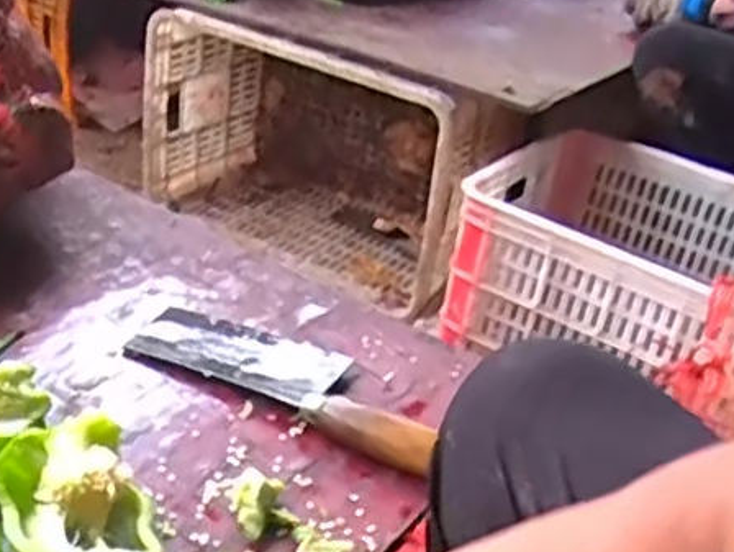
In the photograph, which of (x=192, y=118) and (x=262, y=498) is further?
(x=192, y=118)

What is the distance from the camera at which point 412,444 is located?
24.10 inches

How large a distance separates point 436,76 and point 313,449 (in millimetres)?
786

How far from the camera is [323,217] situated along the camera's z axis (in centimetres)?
162.4

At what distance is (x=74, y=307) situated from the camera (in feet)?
2.422

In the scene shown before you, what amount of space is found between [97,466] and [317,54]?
0.910 meters

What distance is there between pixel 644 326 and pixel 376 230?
58.2 cm

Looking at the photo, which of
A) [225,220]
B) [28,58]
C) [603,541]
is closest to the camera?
[603,541]

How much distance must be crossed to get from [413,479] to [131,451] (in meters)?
0.176

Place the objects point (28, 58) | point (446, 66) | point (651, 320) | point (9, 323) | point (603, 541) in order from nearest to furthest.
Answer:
1. point (603, 541)
2. point (9, 323)
3. point (28, 58)
4. point (651, 320)
5. point (446, 66)

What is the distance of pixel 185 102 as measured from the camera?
62.03 inches

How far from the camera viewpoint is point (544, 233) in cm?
113.0

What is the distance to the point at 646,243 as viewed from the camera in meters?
1.437

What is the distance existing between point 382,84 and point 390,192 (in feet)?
1.299

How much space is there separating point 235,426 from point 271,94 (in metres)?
1.148

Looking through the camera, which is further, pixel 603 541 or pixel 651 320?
pixel 651 320

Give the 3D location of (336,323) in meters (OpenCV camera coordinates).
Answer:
(-0.024, 0.037, 0.761)

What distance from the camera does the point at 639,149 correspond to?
1397mm

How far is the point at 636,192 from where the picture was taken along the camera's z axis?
1410 millimetres

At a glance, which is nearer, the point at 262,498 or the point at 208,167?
the point at 262,498

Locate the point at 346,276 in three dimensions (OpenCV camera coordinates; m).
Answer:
(-0.031, 0.000, 1.455)

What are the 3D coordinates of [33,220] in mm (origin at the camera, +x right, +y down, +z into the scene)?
(-286, -48, 826)

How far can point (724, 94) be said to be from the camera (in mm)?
1418
